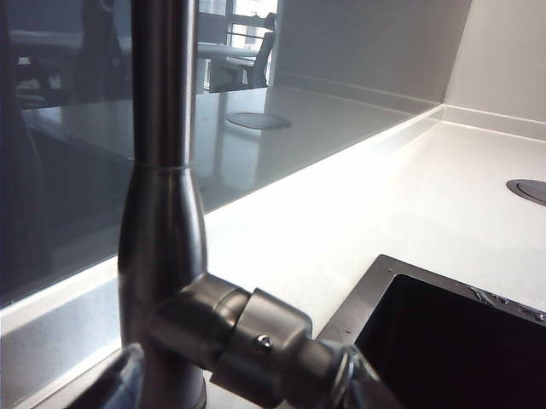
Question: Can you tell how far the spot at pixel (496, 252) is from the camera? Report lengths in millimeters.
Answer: 444 millimeters.

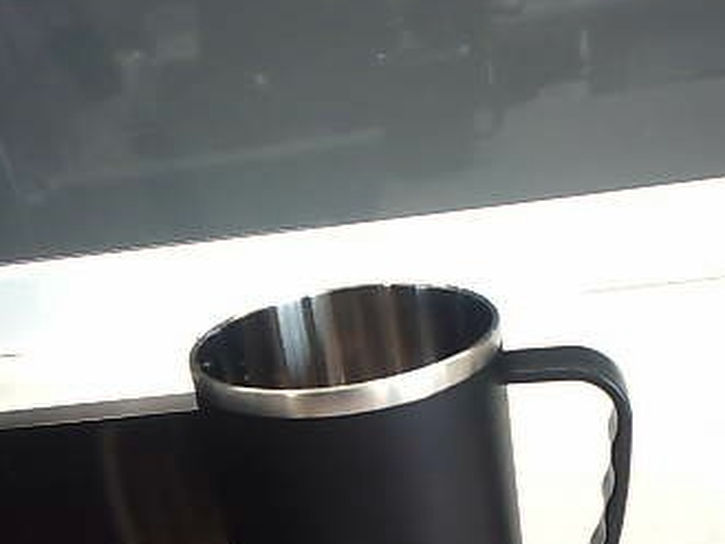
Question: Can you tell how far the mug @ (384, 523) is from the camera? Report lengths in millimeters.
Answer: 239 millimeters.

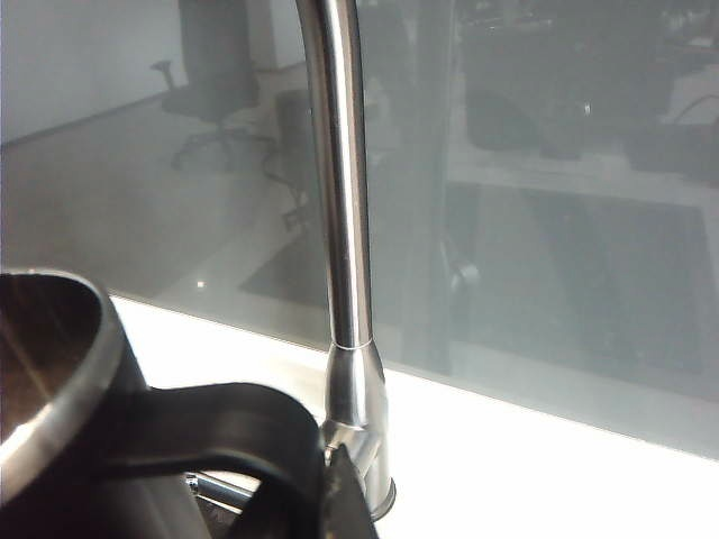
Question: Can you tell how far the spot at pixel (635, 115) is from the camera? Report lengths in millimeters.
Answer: 246 millimeters.

